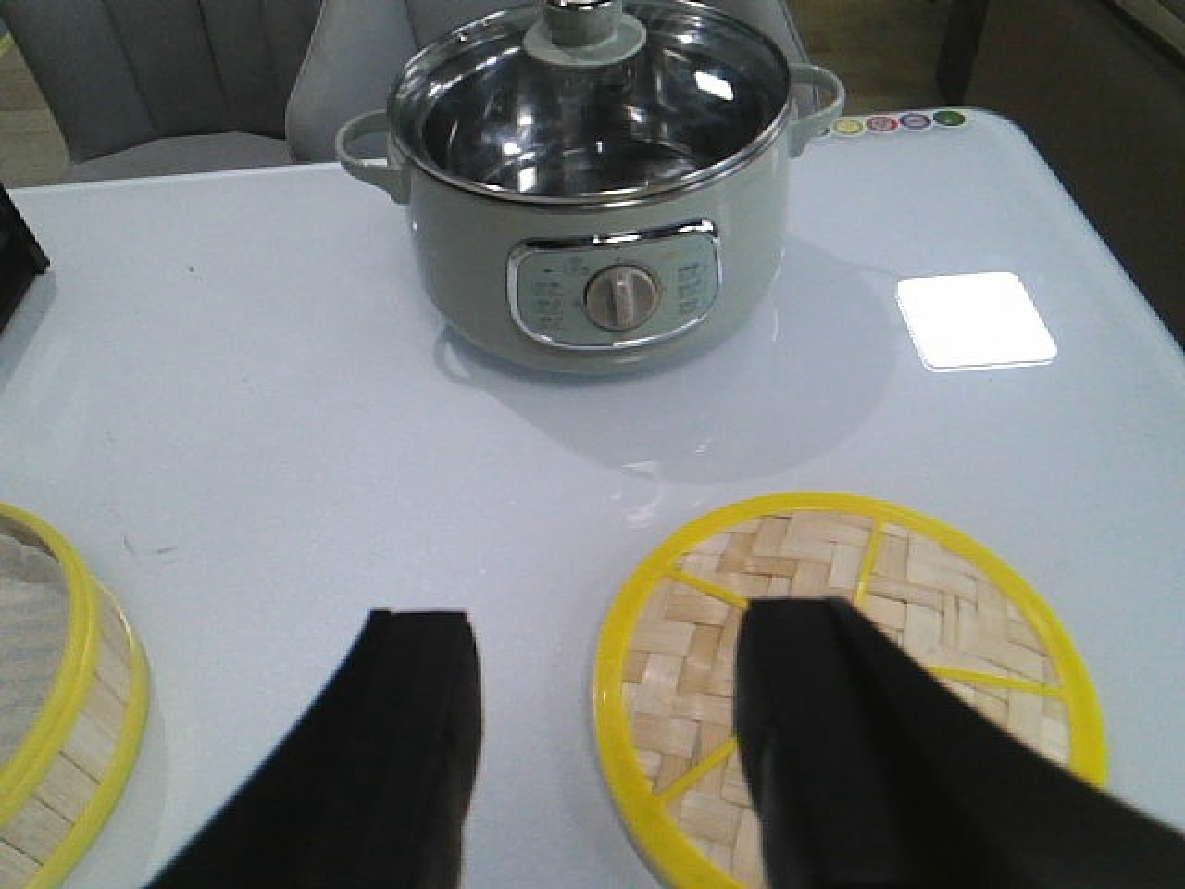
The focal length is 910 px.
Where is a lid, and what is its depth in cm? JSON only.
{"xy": [660, 102], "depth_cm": 56.2}
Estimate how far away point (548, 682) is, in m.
0.442
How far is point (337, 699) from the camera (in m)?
0.089
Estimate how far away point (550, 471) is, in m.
0.532
